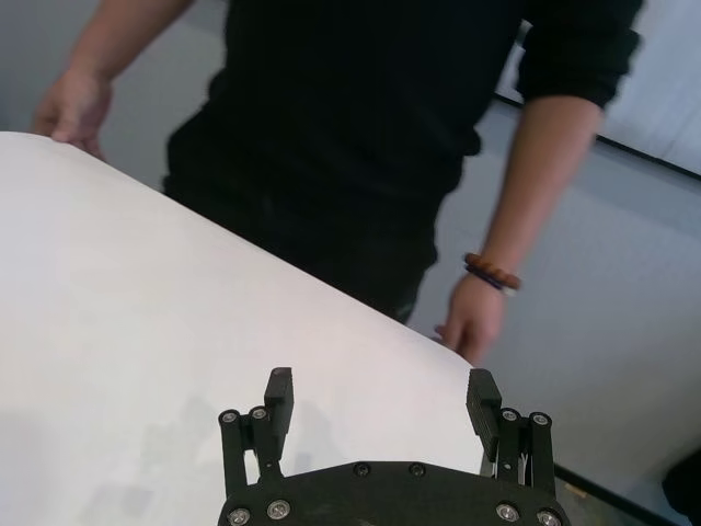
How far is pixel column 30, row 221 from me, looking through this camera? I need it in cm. Roughly 35.9 cm from the viewpoint.
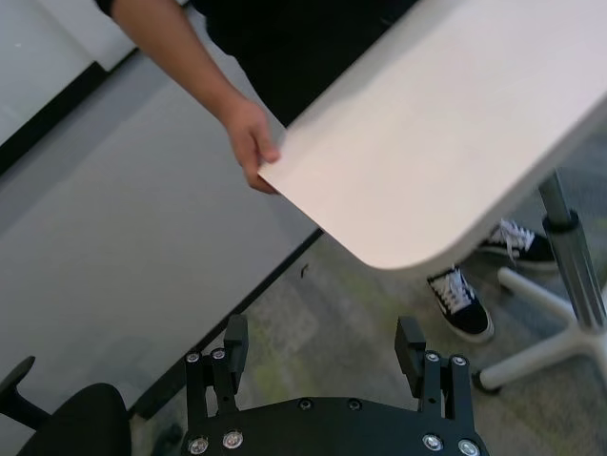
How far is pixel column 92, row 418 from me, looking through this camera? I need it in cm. Roughly 103.5 cm from the viewpoint.
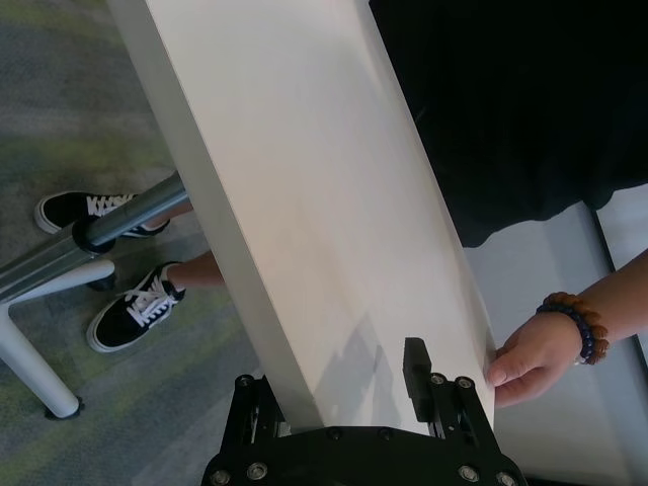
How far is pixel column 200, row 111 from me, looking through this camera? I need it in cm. Roughly 13.1 cm from the viewpoint.
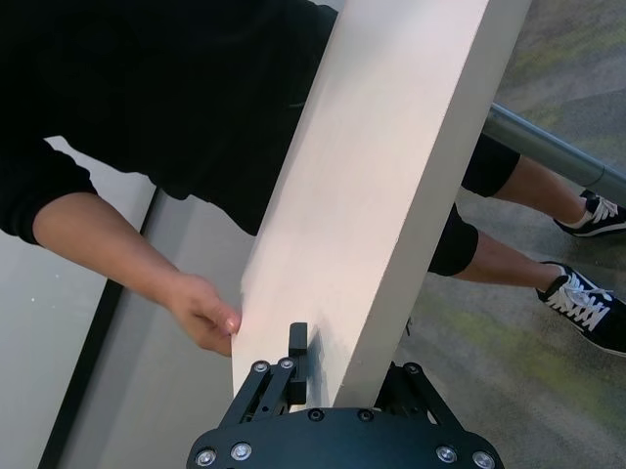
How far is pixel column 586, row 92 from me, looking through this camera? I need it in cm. Roughly 105.9 cm from the viewpoint.
